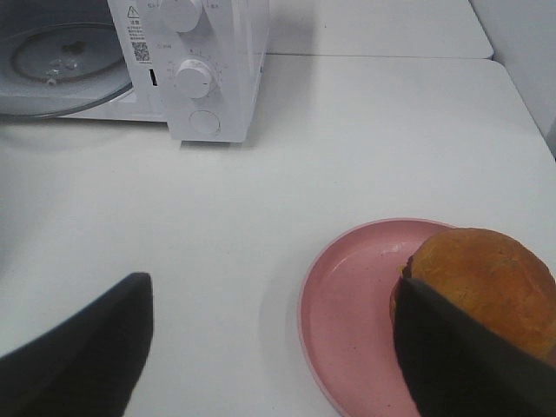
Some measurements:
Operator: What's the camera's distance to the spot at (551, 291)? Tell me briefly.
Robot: Approximately 251 millimetres.
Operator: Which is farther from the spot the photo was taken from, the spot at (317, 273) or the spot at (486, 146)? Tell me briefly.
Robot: That's the spot at (486, 146).
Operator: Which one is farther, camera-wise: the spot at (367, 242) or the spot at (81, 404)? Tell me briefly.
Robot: I'd go with the spot at (367, 242).
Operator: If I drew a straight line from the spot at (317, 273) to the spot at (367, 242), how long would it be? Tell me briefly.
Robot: My estimate is 63 millimetres.
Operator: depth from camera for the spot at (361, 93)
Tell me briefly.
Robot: I'd say 605 millimetres.
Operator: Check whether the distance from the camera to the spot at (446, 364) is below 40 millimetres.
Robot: no
